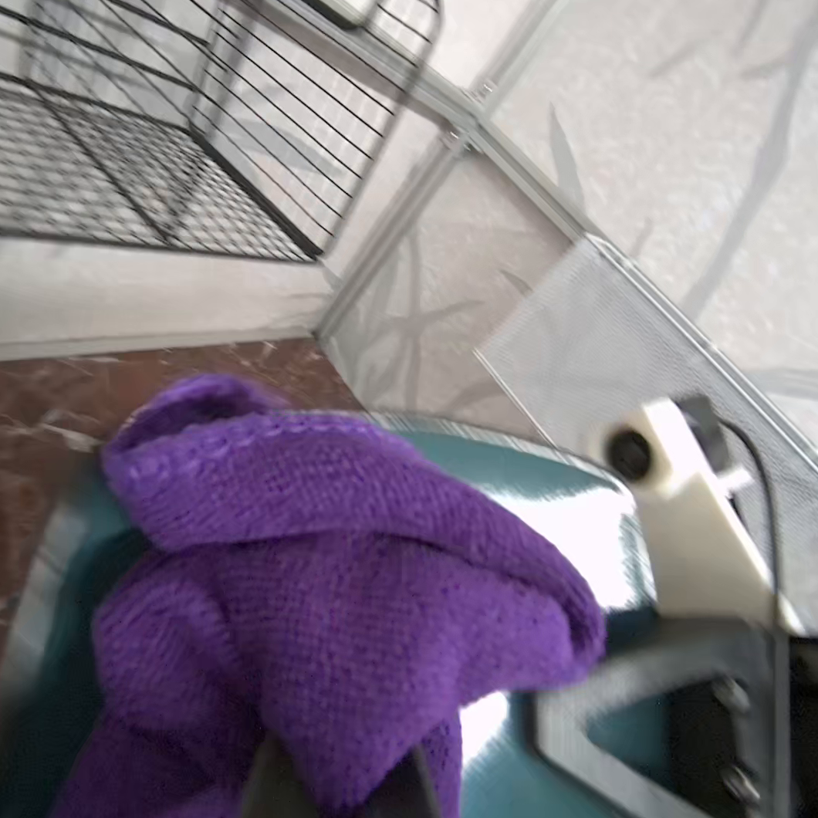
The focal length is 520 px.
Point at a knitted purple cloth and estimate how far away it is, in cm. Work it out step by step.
Location: (343, 597)
Opposite edges: (97, 615), (545, 687)
Size in the image = sqrt((545 - 97)^2 + (687 - 615)^2) = 454 px
Physical size: about 7.1 cm
Depth = focal length * physical size / size in the image = 520 * 7.1 / 454 = 8.1 cm
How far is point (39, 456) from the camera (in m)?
0.465
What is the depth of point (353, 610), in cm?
7.3
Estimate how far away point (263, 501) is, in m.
0.081
